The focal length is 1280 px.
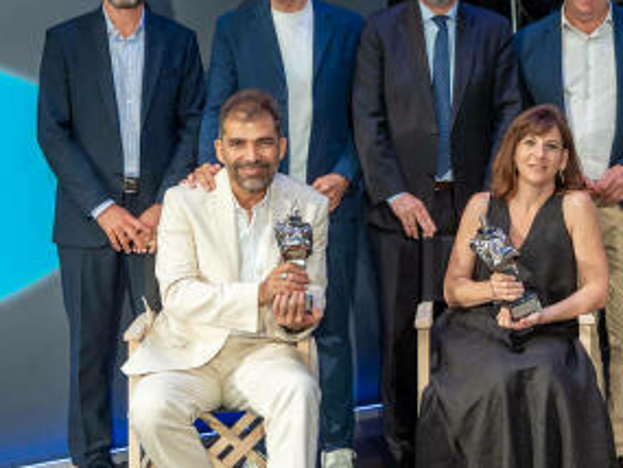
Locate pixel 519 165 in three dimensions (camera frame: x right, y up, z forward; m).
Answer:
(0.63, 0.21, 3.85)

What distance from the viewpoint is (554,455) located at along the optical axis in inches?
141

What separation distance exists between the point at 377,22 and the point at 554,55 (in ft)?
2.01

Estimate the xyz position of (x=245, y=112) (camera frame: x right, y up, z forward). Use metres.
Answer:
(-0.18, 0.34, 3.59)

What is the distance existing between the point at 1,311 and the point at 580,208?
2.09 m

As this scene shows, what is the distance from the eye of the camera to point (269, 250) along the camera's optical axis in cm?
374

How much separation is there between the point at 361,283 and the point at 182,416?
1.98m

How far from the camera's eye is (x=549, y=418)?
3556 millimetres

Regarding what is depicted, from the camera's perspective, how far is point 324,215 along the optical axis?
383cm

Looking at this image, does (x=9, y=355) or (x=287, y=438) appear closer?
(x=287, y=438)

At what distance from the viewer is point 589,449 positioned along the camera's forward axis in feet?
11.7

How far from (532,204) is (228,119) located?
3.20 feet

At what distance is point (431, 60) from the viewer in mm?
4213

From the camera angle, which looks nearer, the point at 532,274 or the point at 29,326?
the point at 532,274

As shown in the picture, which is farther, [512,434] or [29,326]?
[29,326]

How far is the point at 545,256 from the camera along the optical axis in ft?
12.6

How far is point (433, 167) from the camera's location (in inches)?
165

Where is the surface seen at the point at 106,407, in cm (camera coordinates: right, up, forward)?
(-67, -57, 434)

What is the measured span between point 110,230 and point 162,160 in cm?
31

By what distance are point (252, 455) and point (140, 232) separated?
2.82ft

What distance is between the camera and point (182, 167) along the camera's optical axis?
4.28m
